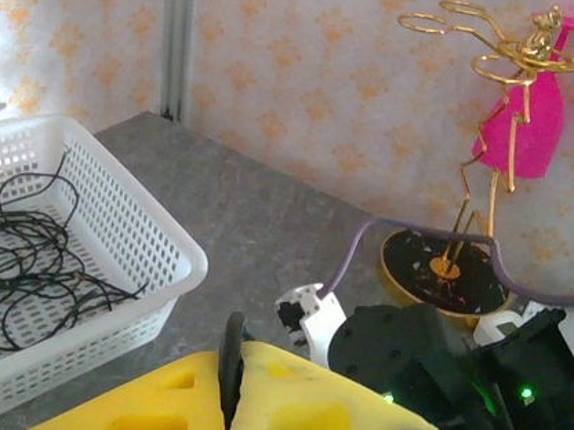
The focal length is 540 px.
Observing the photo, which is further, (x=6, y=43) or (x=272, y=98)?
(x=272, y=98)

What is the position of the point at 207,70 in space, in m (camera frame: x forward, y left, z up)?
(0.897, 0.134, 0.244)

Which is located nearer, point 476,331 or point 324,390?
point 324,390

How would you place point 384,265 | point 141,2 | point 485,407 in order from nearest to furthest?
point 485,407, point 384,265, point 141,2

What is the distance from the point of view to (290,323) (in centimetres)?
42.1

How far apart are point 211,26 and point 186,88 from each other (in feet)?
0.426

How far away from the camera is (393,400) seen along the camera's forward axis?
30.8 cm

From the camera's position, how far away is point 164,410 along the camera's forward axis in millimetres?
73

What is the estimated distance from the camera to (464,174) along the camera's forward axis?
69.9 cm

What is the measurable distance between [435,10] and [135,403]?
689 millimetres

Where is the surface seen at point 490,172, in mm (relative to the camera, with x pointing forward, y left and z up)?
(710, -255, 54)

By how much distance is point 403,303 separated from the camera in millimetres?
641

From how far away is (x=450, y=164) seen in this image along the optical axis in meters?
0.753

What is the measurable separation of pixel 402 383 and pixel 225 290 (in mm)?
332

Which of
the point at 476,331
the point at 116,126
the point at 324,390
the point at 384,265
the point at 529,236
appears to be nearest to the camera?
the point at 324,390

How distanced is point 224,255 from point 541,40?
0.402 meters

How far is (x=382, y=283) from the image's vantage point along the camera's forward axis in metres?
0.665

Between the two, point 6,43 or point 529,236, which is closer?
point 6,43

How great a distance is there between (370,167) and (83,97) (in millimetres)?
444

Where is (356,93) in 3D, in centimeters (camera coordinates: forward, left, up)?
(77.5, -9.8, 17.4)

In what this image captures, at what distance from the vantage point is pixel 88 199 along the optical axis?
2.030 ft

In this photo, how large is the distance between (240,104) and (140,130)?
172 millimetres

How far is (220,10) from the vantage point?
82.7 cm
